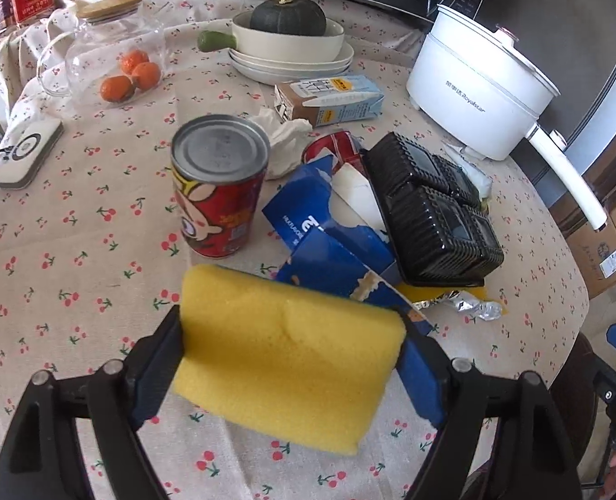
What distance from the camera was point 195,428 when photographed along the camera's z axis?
0.130 meters

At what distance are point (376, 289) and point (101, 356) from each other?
17.3cm

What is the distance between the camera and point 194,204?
0.130 metres

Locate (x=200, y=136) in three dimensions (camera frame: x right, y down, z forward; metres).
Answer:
(-0.054, -0.057, 0.126)

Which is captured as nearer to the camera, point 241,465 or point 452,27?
point 241,465

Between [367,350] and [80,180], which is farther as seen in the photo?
[80,180]

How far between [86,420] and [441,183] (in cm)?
28.4

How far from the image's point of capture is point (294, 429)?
9.2 cm

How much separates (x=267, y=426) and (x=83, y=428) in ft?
0.427

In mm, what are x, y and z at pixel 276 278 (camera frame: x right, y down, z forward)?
(-18, 16, 158)

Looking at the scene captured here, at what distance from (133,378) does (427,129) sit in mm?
412

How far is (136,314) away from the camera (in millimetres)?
152

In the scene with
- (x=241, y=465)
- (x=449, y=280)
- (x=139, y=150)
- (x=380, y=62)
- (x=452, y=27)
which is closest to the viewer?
(x=241, y=465)

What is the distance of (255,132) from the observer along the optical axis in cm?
13.7

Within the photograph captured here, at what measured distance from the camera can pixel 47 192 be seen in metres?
0.166

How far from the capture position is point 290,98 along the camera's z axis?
0.794 feet

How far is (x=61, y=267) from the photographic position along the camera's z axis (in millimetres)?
146
